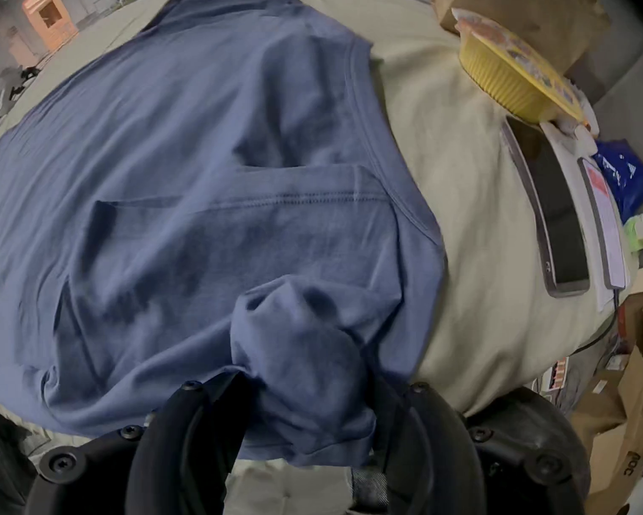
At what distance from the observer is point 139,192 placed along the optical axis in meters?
0.14

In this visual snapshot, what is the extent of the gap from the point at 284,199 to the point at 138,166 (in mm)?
125

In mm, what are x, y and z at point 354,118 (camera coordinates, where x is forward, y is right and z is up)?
(153, 24, 98)

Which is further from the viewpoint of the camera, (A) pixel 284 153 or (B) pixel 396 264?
(A) pixel 284 153

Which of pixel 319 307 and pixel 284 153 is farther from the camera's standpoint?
pixel 284 153

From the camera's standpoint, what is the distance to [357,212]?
0.432ft

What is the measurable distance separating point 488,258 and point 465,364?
67 mm

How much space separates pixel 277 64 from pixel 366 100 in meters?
0.08

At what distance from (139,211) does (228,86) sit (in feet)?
0.41

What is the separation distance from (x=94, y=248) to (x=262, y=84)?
7.07 inches

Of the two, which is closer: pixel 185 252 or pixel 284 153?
pixel 185 252

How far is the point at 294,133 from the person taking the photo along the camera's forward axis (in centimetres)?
15.0

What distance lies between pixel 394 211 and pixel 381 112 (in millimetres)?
80

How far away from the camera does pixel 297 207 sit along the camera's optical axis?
0.13m

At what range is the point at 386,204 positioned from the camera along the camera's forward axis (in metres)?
0.13

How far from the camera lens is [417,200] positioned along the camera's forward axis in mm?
136

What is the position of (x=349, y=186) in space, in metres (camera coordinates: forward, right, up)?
(0.134, 0.016, 0.040)

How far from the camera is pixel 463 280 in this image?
0.13 metres

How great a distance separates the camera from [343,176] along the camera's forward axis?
13.6 centimetres

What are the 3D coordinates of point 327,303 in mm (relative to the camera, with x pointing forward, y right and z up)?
(117, 3, -23)

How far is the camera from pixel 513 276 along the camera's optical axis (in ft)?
0.41
